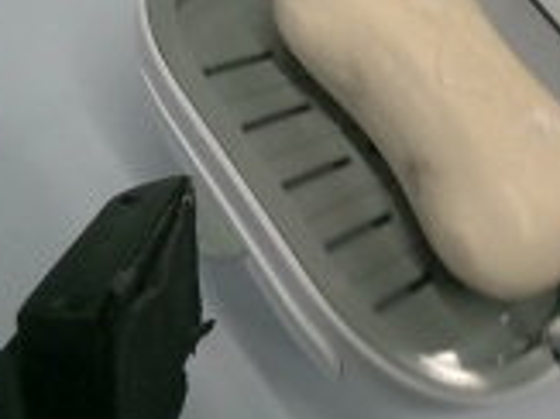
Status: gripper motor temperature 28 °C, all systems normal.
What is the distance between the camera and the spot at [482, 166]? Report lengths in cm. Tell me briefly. I'd estimate 15.4 centimeters.
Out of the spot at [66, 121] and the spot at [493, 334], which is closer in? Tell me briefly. Pretty sure it's the spot at [493, 334].
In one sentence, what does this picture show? A close-up of a smooth cream-coloured object, like a bar of soap, resting in a grey slotted dish on a pale surface, with a dark gripper finger at the lower left.
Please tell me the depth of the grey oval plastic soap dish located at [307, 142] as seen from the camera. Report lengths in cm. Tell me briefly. It's 17.0 centimeters away.
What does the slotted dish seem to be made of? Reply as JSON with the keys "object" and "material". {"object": "slotted dish", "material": "plastic"}
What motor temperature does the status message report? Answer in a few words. 28 °C
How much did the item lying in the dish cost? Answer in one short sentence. The photo can't tell me its price.
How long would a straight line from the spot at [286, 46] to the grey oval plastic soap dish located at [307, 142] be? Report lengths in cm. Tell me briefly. Close to 2.6 centimeters.
